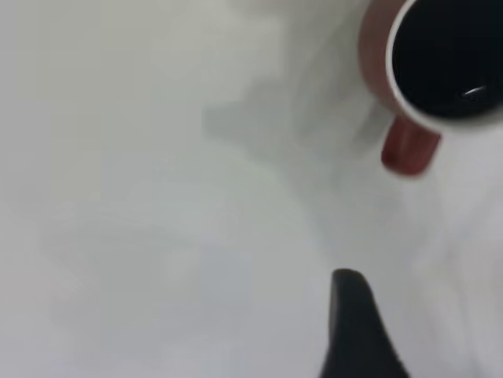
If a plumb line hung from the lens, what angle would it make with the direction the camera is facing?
23 degrees
